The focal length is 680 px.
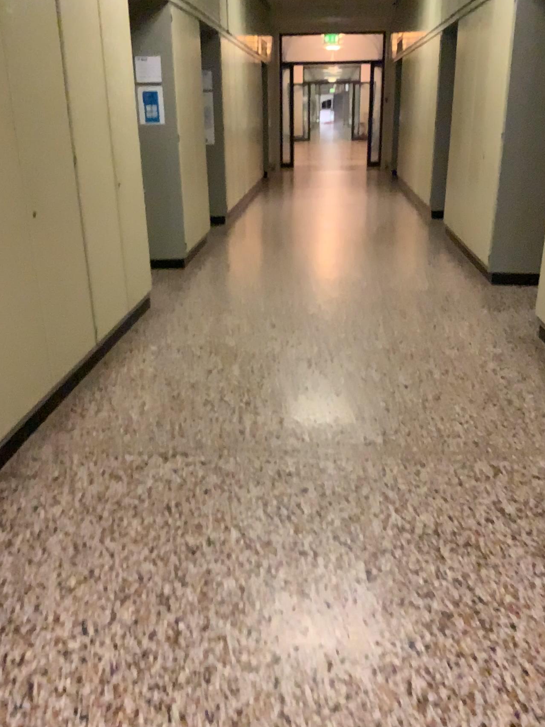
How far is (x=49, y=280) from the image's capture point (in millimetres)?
3164

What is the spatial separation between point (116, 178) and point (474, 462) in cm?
270

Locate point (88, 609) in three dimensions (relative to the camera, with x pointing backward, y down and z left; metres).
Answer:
(-2.04, 0.73, 0.55)

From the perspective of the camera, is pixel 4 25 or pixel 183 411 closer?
pixel 4 25

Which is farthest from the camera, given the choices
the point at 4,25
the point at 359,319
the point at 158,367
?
the point at 359,319

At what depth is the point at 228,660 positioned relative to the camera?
185 centimetres

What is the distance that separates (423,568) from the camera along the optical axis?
2201mm

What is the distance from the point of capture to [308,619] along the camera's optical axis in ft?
6.54

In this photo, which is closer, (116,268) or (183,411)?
(183,411)

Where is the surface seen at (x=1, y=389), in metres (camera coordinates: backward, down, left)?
(-2.71, 0.10, 1.07)

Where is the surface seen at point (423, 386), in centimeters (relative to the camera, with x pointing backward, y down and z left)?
(-365, 12, -80)

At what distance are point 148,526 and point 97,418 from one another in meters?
1.01

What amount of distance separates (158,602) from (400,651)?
727 mm

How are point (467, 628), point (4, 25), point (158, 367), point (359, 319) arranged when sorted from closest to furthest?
point (467, 628) → point (4, 25) → point (158, 367) → point (359, 319)

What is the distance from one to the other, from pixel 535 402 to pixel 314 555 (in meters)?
1.69

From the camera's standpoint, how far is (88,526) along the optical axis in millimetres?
2452

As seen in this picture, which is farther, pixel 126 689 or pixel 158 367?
pixel 158 367

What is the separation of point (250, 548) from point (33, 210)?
1.74m

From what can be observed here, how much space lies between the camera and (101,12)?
3777 millimetres

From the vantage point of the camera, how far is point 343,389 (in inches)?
143

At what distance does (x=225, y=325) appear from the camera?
15.4 ft

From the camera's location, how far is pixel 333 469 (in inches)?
112

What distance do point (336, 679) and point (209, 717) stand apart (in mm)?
343
